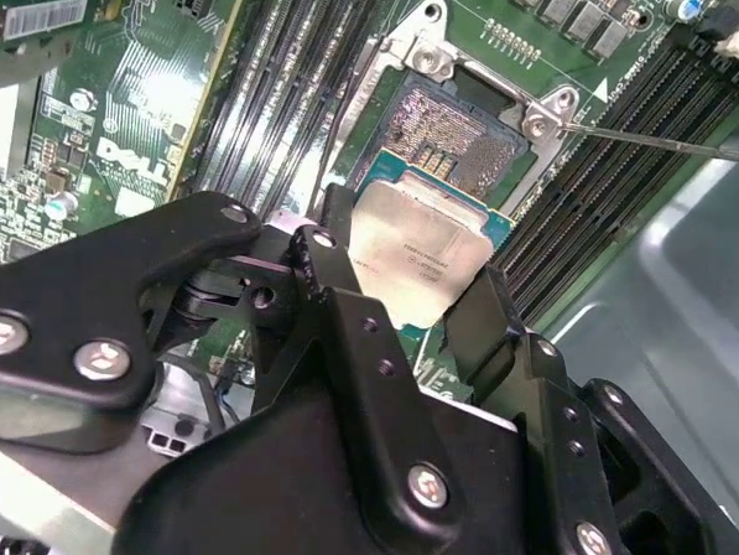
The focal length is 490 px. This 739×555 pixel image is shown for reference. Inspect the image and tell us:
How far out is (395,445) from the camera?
6.6cm

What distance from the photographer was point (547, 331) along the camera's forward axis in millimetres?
228

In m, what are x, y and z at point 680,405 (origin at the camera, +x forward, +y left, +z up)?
(0.157, -0.102, -0.042)

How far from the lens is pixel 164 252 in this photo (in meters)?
0.087

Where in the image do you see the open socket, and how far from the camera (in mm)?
(452, 128), 173 mm

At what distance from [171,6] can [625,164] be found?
0.170 m

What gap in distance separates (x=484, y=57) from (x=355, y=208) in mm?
73

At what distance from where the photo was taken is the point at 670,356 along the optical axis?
16.8 cm

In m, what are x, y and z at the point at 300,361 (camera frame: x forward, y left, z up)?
(0.095, 0.013, -0.016)

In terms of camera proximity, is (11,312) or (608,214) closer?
(11,312)

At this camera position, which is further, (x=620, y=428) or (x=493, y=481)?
(x=620, y=428)

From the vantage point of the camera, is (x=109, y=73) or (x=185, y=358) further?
(x=185, y=358)

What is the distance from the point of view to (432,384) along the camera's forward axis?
0.828 ft

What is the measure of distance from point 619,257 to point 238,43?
0.559 ft

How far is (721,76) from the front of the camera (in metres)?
0.163

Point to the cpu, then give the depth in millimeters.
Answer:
(422, 245), 147 millimeters

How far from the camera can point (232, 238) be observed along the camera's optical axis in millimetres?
102

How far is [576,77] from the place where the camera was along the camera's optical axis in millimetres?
168

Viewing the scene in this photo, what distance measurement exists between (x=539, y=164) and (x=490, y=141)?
23 millimetres
